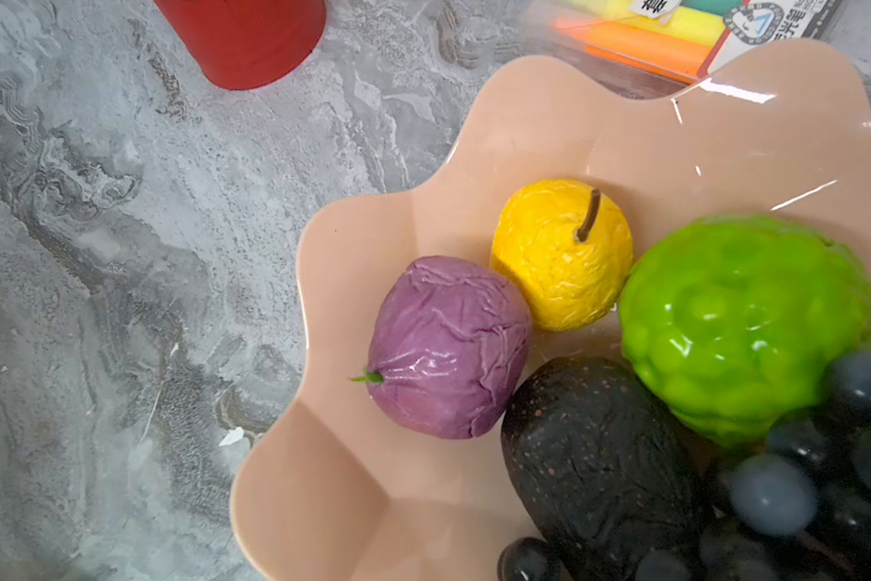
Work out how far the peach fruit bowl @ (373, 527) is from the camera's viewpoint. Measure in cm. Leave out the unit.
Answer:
18.7
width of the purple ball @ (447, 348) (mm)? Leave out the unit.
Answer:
49
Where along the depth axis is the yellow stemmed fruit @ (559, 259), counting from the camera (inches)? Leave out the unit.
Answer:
6.5
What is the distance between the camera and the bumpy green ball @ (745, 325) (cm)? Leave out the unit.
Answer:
13.8
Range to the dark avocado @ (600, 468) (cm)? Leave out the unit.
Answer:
15.1
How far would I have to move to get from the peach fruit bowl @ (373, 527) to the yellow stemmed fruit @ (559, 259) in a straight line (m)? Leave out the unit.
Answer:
0.108
